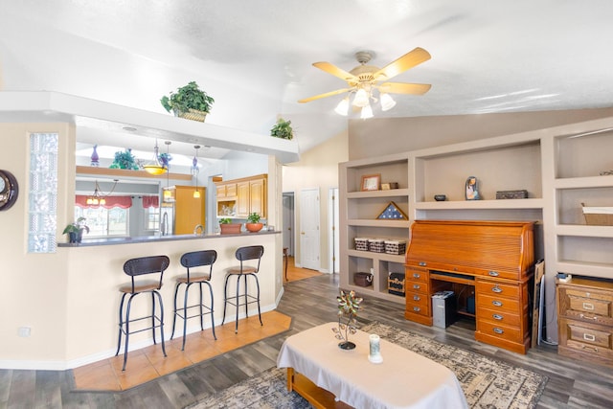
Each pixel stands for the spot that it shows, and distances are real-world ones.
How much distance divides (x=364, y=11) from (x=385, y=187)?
10.6 ft

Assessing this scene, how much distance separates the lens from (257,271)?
375 centimetres

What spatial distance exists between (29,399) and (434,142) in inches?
209

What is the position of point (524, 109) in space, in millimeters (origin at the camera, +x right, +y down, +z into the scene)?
(2656, -1156, 3561)

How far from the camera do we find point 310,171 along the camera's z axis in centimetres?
704

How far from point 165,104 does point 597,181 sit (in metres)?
4.55

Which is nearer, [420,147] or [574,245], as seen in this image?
[574,245]

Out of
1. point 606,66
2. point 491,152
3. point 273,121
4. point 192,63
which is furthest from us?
point 273,121

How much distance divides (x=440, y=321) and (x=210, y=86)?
4296 millimetres

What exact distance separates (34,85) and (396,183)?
201 inches

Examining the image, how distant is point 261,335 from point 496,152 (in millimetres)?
3794

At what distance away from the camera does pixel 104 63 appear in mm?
3309

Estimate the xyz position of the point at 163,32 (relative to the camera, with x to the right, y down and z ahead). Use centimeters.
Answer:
(-125, -151, 256)

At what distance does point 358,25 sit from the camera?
6.97ft

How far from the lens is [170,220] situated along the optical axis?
7926 millimetres

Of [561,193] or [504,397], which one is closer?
[504,397]

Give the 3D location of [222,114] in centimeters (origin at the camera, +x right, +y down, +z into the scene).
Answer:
(-140, -150, 487)

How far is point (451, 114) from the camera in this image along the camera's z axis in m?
4.29

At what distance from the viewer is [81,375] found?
2.60 m

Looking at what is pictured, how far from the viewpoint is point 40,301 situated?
109 inches

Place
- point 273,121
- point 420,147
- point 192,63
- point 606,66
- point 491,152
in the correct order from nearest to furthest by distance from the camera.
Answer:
point 606,66, point 192,63, point 491,152, point 420,147, point 273,121

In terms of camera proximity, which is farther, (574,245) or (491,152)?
(491,152)

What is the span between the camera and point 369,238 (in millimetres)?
5312
